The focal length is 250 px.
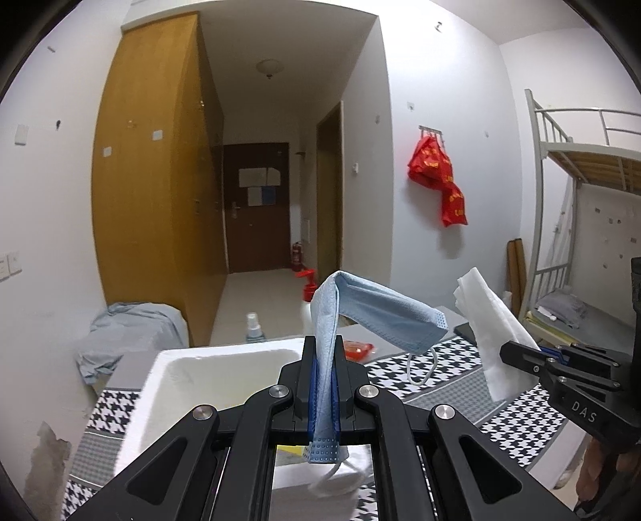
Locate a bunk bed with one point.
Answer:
(539, 200)

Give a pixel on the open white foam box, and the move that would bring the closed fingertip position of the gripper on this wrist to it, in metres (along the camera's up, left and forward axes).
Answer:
(207,372), offset (-0.069, 0.128, 0.110)

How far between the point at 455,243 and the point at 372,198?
69.1cm

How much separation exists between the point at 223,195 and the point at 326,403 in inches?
154.45

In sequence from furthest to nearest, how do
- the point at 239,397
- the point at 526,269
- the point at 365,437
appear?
the point at 526,269 → the point at 239,397 → the point at 365,437

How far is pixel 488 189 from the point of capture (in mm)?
1579

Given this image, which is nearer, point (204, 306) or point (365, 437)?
point (365, 437)

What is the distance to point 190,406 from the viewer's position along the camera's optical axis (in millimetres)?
234

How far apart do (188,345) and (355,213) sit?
5.082 feet

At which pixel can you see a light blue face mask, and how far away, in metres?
(381, 312), 0.138 metres

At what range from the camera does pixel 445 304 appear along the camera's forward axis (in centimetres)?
172.9

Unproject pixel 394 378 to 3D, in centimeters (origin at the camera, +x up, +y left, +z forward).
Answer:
(-19.0, -13.7, 42.8)

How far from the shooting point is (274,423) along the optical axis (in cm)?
7.0

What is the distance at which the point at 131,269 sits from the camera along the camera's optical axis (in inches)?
45.19

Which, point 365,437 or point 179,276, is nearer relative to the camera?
point 365,437

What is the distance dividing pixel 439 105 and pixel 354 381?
6.248ft

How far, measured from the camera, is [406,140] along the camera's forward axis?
129.1 cm

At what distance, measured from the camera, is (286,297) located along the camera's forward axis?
2.830m

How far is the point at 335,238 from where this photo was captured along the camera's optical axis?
285.6 centimetres

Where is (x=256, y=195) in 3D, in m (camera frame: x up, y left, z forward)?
(1.300, 1.022, 3.593)
